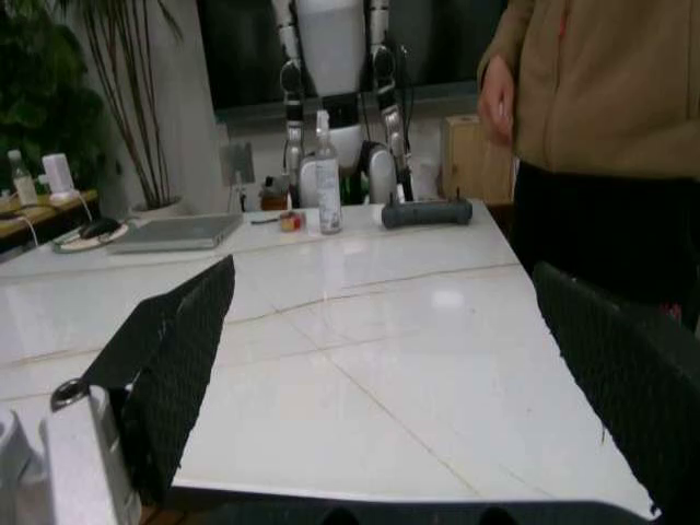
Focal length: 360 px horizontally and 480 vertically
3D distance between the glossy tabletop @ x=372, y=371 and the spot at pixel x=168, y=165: 2.961 meters.
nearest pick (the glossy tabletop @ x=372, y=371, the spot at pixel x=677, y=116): The glossy tabletop @ x=372, y=371.
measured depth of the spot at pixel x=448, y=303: 0.580 meters.
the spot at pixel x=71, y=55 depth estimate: 2.376 meters.
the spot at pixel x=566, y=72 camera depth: 0.677 meters.
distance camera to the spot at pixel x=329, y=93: 1.109 meters.
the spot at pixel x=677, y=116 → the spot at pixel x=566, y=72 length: 0.190 meters.
